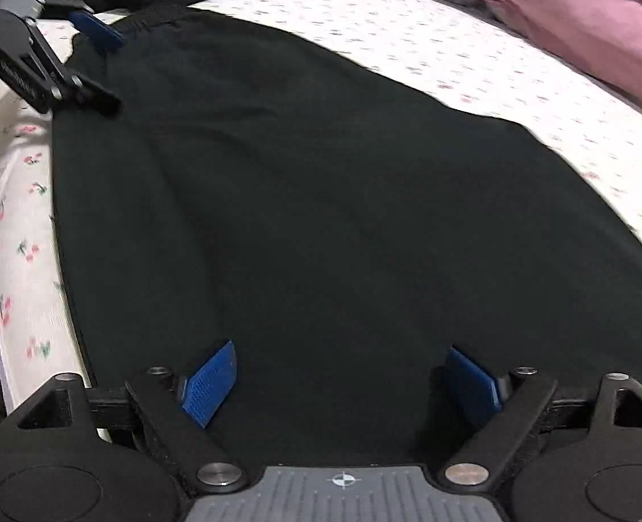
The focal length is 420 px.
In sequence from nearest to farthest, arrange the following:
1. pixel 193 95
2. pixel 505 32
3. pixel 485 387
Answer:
pixel 485 387 → pixel 193 95 → pixel 505 32

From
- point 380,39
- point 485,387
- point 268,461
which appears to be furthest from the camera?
point 380,39

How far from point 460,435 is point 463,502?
0.306 ft

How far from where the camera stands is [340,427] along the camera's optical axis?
136 mm

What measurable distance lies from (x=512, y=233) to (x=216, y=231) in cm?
14.6

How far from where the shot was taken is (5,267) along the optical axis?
0.171 metres

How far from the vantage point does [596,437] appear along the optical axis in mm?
58

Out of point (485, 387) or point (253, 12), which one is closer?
point (485, 387)

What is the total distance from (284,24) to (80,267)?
1.252 ft

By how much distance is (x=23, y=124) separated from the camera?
0.806 feet

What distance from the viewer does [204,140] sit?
0.232 m

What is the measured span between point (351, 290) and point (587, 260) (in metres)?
0.133

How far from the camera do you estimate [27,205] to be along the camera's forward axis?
7.70 inches

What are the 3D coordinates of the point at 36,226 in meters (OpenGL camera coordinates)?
(-0.152, 0.017, -0.187)

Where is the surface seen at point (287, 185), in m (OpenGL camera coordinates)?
(-0.017, 0.038, -0.211)

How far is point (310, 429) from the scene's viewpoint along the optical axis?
135 mm

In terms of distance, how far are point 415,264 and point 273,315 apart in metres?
0.065

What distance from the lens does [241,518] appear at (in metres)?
0.049

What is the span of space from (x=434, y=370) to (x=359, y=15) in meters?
0.492

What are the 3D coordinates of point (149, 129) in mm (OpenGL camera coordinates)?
(-108, 81, -240)

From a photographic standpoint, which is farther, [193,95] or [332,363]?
[193,95]

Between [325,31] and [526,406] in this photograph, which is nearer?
[526,406]

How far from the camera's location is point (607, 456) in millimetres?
53
